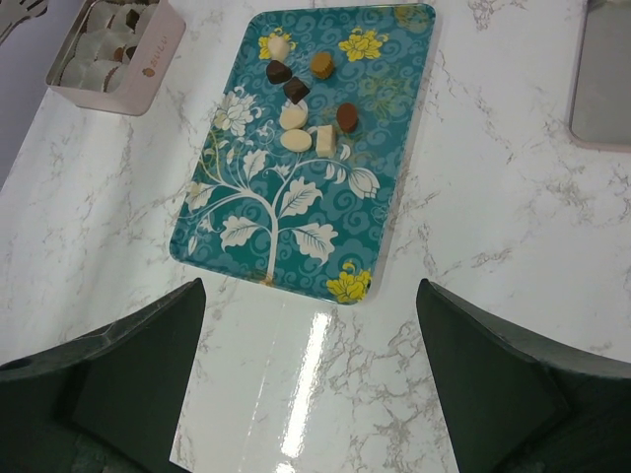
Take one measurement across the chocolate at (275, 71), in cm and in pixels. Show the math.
Physical size ≈ 3.3 cm
Endpoints: (266, 71), (291, 71)
Apparent size = 291 - 266 = 25 px
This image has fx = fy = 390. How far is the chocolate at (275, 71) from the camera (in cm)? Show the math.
Distance from the camera = focal length * physical size / apparent size = 390 * 3.3 / 25 = 51.5 cm
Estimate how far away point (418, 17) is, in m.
0.47
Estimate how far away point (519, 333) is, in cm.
9.3
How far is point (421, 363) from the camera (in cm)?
37.0
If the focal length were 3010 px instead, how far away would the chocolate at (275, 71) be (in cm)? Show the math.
Distance from the camera = focal length * physical size / apparent size = 3010 * 3.3 / 25 = 397.3 cm
